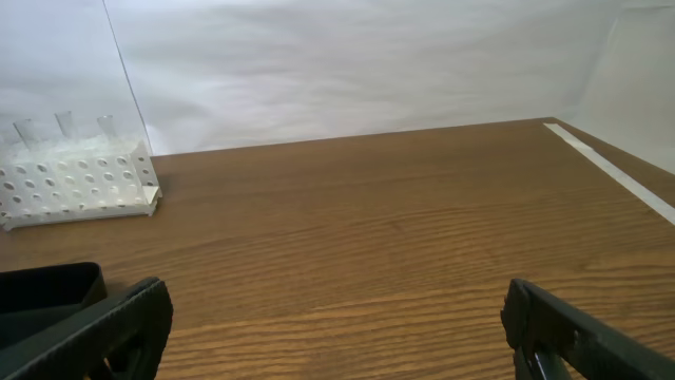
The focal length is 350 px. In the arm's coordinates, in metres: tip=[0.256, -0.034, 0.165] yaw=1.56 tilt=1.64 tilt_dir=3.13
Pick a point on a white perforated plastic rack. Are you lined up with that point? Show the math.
White perforated plastic rack: pixel (90, 181)
Where the gripper would land if lowered vertically: below the picture
Offset right in the picture ≈ -0.325 m
Offset up in the picture ≈ 0.276 m
Picture right, in the arm's axes = (cos(yaw), sin(yaw)) = (cos(1.56), sin(1.56)) = (0.011, 1.000)
Picture up, in the arm's axes = (-sin(yaw), cos(yaw)) = (-1.000, 0.011)
Move = offset right × picture right + offset up × picture up = -0.325 × (0.011, 1.000) + 0.276 × (-1.000, 0.011) = (-0.280, -0.322) m
Target = tip + move = (0.256, -0.034) + (-0.280, -0.322) = (-0.024, -0.356) m
Distance to move = √((-0.280)² + (-0.322)²) = 0.427 m
Lined up (within 0.02 m)? 0.427 ≥ 0.02, so no
